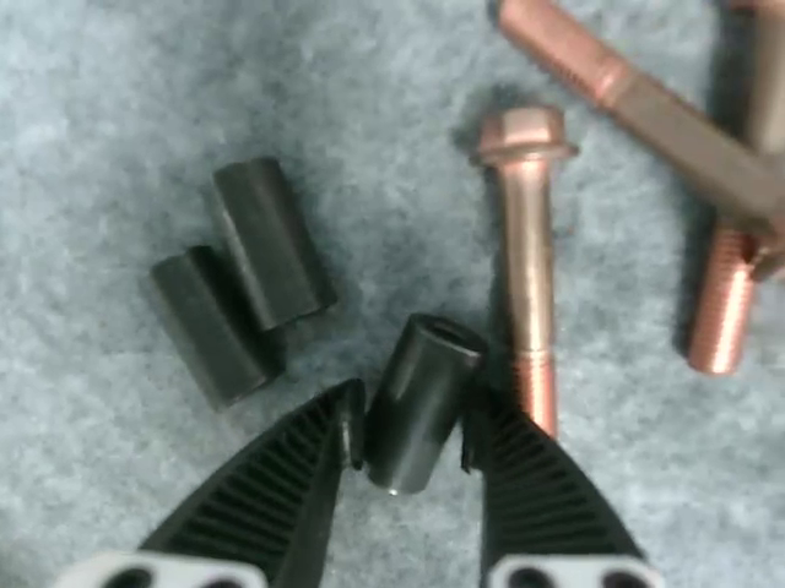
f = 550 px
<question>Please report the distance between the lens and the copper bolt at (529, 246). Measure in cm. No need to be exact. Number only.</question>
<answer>10</answer>
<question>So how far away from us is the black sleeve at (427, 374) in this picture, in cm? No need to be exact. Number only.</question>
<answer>11</answer>
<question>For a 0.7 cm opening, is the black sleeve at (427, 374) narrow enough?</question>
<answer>No.</answer>
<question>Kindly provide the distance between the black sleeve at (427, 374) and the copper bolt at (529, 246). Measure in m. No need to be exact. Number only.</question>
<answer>0.03</answer>
